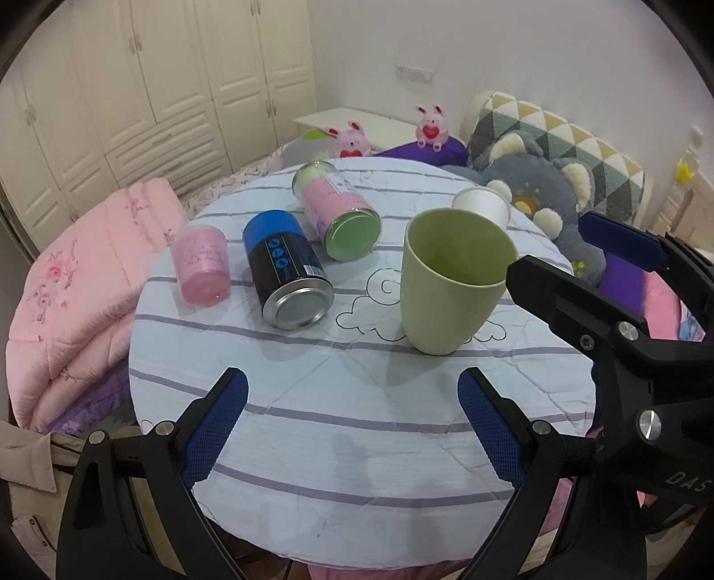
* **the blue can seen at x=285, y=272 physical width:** 6.0 cm.
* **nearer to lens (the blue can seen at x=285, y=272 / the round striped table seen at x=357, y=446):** The round striped table.
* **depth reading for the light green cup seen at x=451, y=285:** 14.6 cm.
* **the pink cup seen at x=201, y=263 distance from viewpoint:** 24.0 cm.
